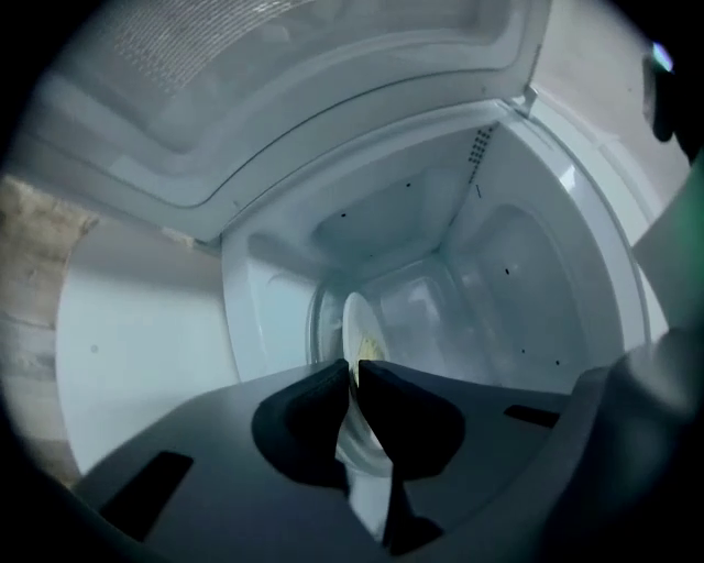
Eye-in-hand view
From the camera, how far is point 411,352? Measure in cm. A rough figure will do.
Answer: Around 29 centimetres
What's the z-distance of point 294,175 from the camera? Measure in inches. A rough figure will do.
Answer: Around 3 inches
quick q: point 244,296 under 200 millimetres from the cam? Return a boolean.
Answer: True
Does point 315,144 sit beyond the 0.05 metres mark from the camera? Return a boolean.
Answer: True
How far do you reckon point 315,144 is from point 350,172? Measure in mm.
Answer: Around 25 millimetres
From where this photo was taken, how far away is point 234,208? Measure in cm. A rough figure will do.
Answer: Around 7 centimetres
